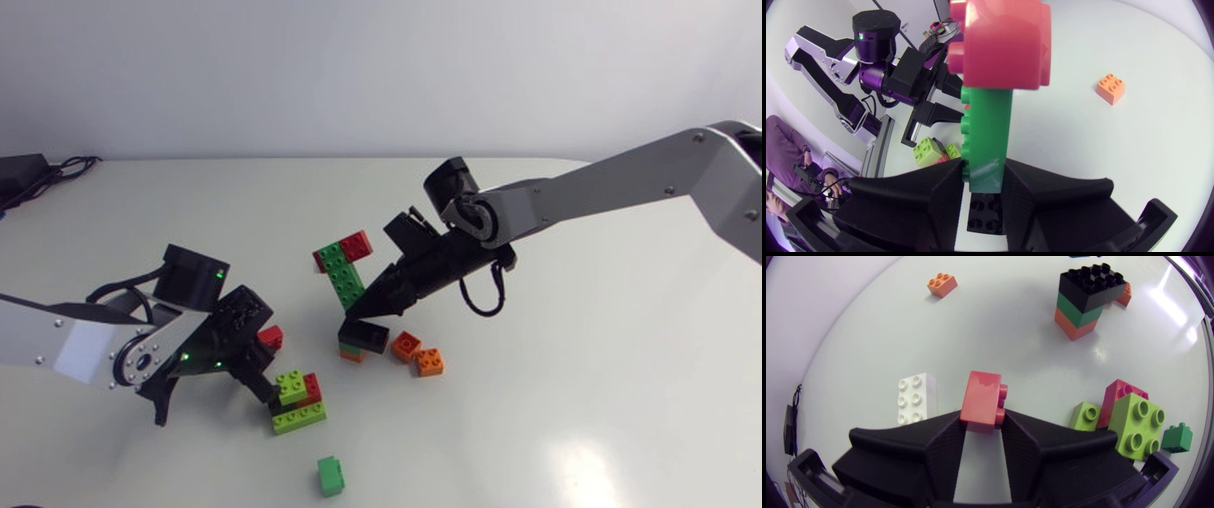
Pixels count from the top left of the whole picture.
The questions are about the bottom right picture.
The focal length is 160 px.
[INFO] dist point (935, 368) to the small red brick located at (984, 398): 0.079 m
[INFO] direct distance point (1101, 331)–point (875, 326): 0.336 m
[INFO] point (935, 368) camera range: 0.156 m
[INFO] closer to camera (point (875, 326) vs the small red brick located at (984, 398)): the small red brick located at (984, 398)
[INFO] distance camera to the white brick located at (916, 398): 0.124 m
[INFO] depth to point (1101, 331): 0.127 m
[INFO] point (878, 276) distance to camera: 0.385 m
